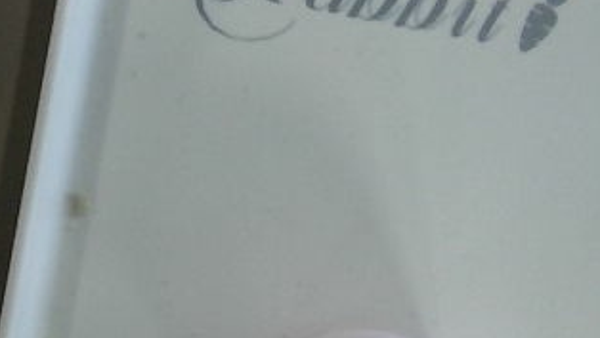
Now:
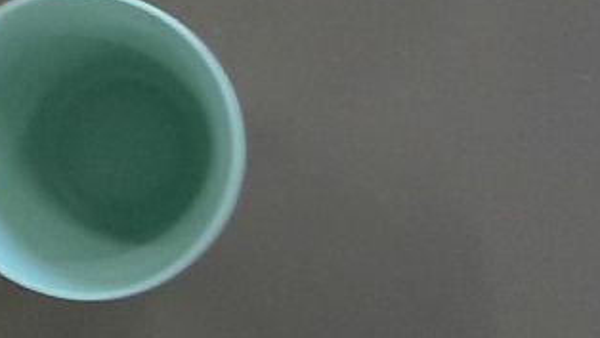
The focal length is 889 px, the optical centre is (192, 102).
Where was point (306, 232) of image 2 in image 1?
out of view
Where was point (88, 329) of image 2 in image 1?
out of view
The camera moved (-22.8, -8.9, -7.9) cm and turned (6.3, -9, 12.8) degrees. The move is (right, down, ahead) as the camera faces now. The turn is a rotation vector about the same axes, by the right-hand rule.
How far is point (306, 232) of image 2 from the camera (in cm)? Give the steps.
In image 1: out of view, so can't triangulate
Estimated depth ~ 29.5 cm
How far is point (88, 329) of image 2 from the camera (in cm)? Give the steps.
In image 1: out of view, so can't triangulate
Estimated depth ~ 29.6 cm
